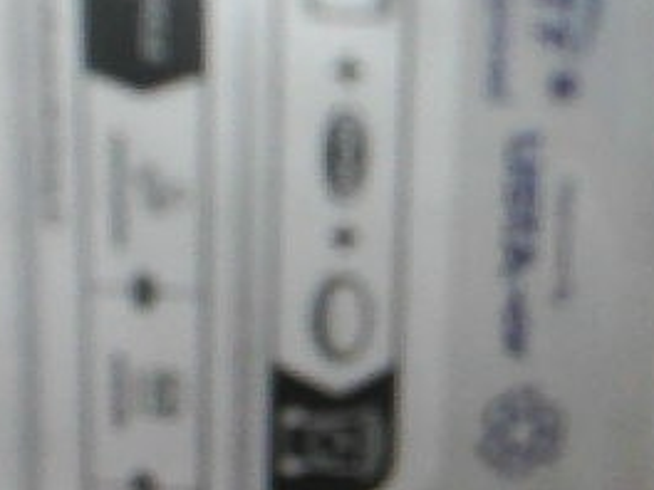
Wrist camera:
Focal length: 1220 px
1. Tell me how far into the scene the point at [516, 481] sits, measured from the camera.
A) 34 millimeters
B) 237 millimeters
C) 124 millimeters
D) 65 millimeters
D
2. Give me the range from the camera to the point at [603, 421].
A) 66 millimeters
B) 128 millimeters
A
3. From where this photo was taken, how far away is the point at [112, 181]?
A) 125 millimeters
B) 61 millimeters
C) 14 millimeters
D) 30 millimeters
B
